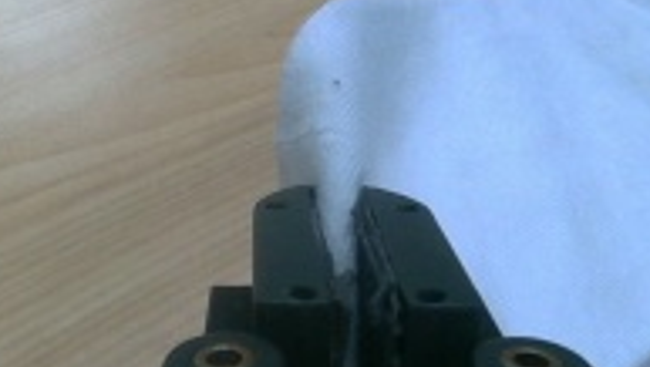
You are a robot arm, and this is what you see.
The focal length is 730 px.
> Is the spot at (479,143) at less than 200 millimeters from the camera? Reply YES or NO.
YES
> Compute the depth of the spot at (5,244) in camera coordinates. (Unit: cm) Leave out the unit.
17.1
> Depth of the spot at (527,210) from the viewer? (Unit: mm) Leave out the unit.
142
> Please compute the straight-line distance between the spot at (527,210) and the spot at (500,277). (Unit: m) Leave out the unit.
0.015
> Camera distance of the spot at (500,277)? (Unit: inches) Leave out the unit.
5.4
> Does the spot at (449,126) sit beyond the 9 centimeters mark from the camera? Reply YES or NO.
YES
